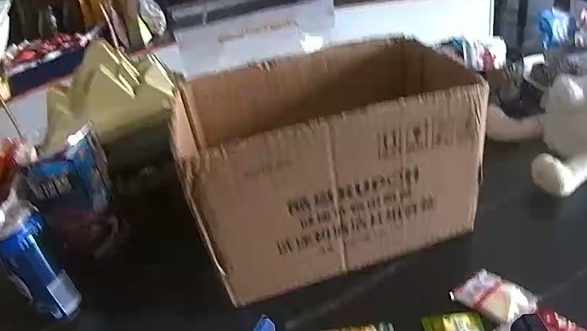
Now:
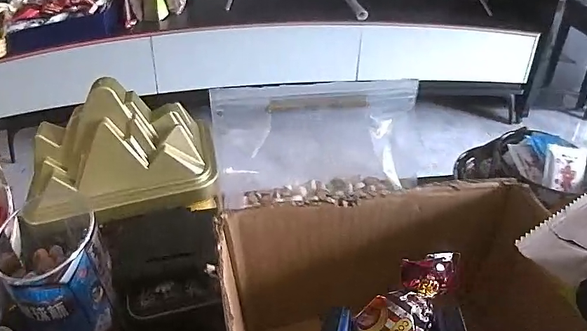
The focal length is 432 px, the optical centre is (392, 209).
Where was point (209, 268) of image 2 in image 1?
hidden
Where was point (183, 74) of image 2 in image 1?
hidden
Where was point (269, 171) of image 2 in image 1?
hidden
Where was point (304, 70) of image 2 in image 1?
hidden
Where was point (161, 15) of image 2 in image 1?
[146, 39]
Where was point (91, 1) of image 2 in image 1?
[80, 36]
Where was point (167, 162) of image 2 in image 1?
[149, 91]
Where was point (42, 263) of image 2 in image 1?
hidden
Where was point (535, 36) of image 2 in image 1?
out of view
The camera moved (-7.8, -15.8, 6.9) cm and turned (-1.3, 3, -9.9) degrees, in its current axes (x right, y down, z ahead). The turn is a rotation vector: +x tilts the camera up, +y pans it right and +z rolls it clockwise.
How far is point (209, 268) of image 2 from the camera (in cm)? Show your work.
Match in image 1: hidden, so can't triangulate
Depth ~ 32.6 cm
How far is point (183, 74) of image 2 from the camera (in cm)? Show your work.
Match in image 1: hidden, so can't triangulate
Depth ~ 115.2 cm
